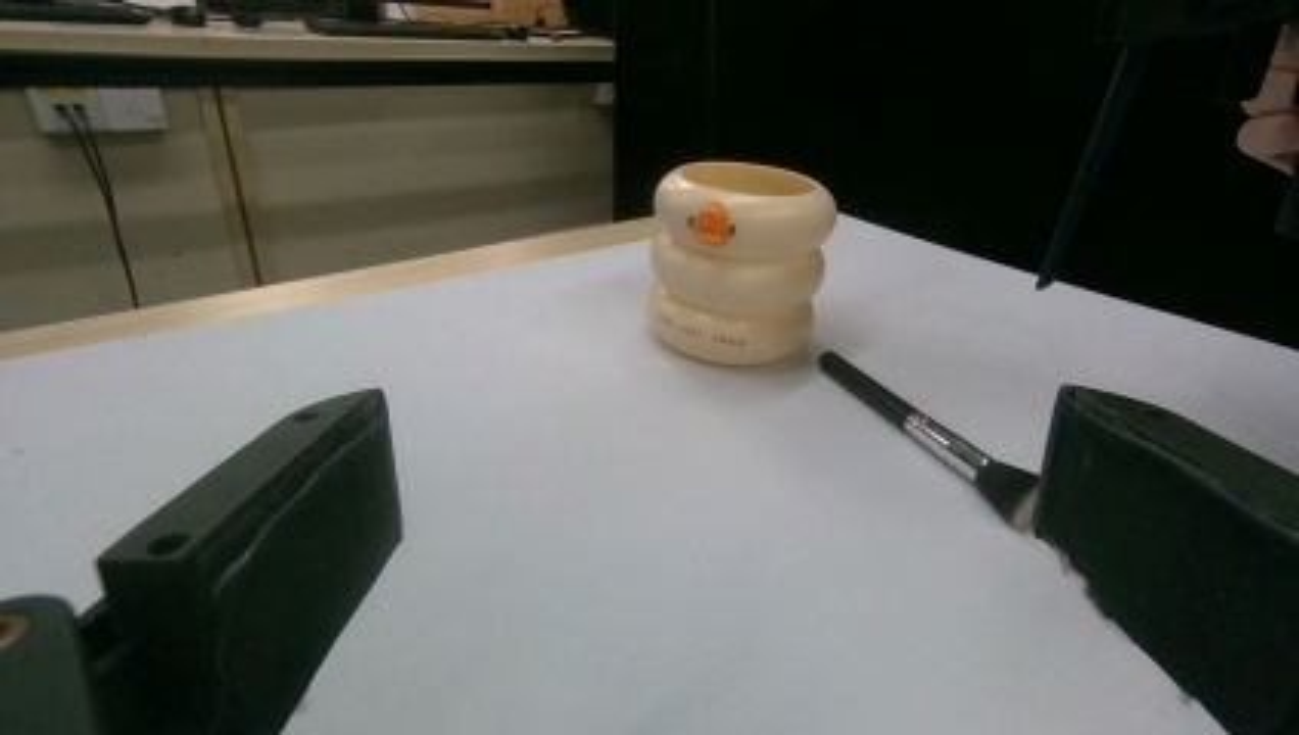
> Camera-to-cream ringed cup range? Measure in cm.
Approximately 34.9 cm
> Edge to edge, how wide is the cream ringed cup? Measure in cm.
Approximately 9.6 cm
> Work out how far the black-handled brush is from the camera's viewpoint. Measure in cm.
Approximately 33.5 cm
